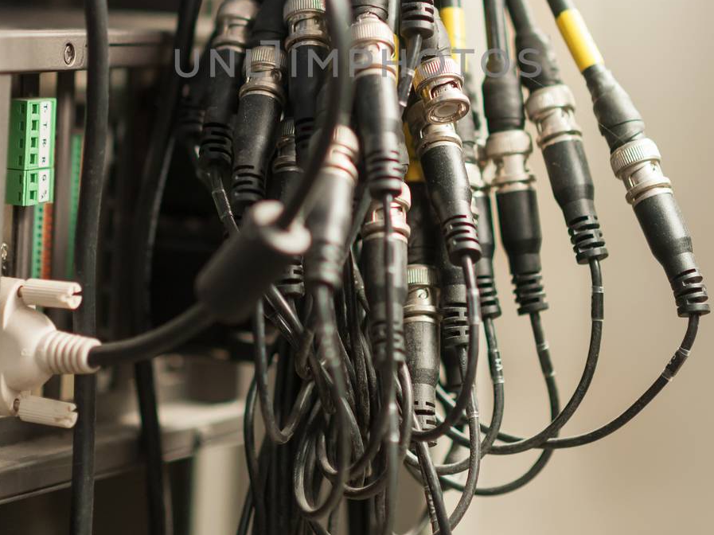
Depth to the spot at (651, 196), please. (in m) A rough figure will do.
About 0.47 metres.
From where this photo was taken, how far away is the green terminal block at (30, 152), in m? A rough figure will do.
About 0.49 metres.
For this image, determine the depth of the bnc connector at (567, 167). (in m) A rough figure will do.
About 0.48 metres.
At what distance from the camera does the spot at (639, 171) appear, in m? A rough figure will do.
About 0.47 metres.
